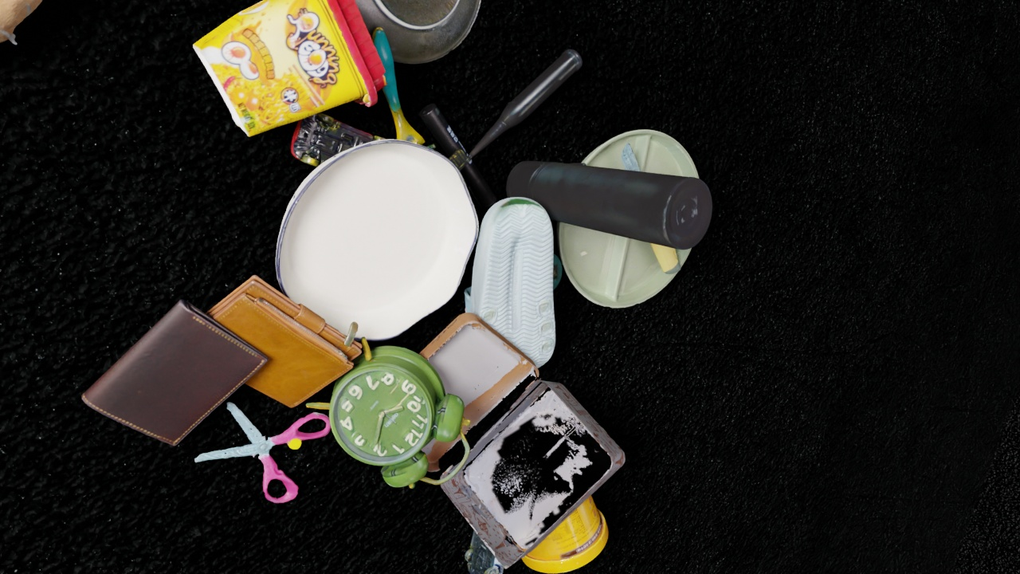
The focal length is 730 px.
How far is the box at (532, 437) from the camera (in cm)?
81.9
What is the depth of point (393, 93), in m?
0.70
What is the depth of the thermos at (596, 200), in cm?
76.6
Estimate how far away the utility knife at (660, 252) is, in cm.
92.1
